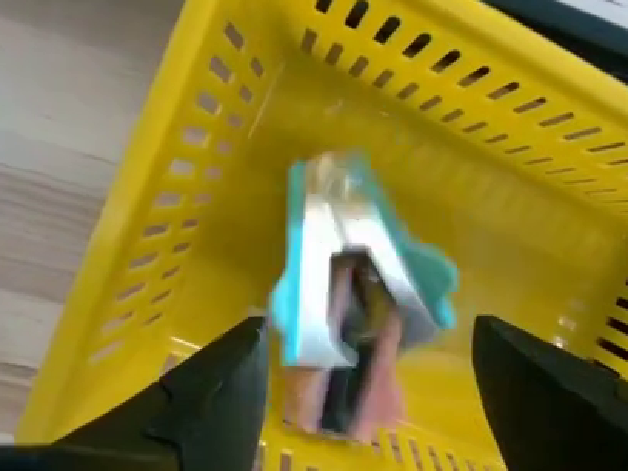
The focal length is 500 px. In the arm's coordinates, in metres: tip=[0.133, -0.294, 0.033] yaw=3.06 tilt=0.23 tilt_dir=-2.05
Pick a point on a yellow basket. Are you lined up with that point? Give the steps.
Yellow basket: pixel (624, 234)
Going straight down, the gripper lands at: (370, 320)
Error right in the picture ≈ 0.088 m
Error up in the picture ≈ 0.017 m
Picture right, in the arm's axes = (cos(yaw), sin(yaw)) = (cos(3.06), sin(3.06)) = (-0.997, 0.082)
Picture up, in the arm's axes = (-sin(yaw), cos(yaw)) = (-0.082, -0.997)
Move = error right · picture right + error up · picture up = 0.088 · (-0.997, 0.082) + 0.017 · (-0.082, -0.997) = (-0.089, -0.010) m
New position = tip + move = (0.133, -0.294) + (-0.089, -0.010) = (0.044, -0.304) m
Distance to move = √((-0.089)² + (-0.010)²) = 0.090 m
Lined up (within 0.02 m)? 0.090 ≥ 0.02, so no
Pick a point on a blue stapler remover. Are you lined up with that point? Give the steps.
Blue stapler remover: pixel (344, 220)
Going straight down, the gripper lands at: (370, 320)
Error right in the picture ≈ -0.007 m
Error up in the picture ≈ 0.025 m
Picture right, in the arm's axes = (cos(yaw), sin(yaw)) = (cos(3.06), sin(3.06)) = (-0.997, 0.082)
Picture up, in the arm's axes = (-sin(yaw), cos(yaw)) = (-0.082, -0.997)
Move = error right · picture right + error up · picture up = -0.007 · (-0.997, 0.082) + 0.025 · (-0.082, -0.997) = (0.005, -0.025) m
New position = tip + move = (0.133, -0.294) + (0.005, -0.025) = (0.138, -0.319) m
Distance to move = √(0.005² + (-0.025)²) = 0.025 m
Lined up (within 0.02 m)? 0.025 ≥ 0.02, so no
